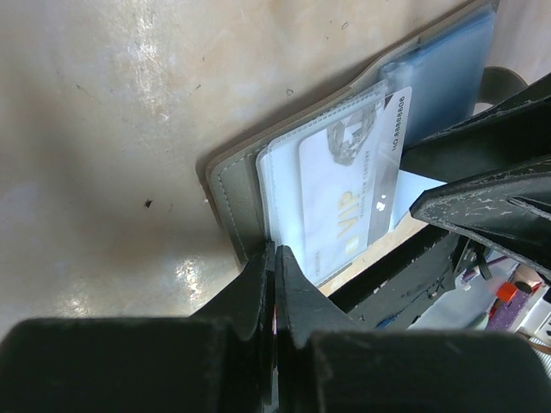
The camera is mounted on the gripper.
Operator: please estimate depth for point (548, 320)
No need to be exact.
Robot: 120 cm.
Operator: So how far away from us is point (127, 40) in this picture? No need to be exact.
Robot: 8 cm.
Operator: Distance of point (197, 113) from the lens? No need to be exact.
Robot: 10 cm.
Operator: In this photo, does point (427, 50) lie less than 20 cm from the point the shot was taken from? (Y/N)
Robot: Y.
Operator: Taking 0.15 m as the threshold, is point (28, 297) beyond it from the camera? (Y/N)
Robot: N.
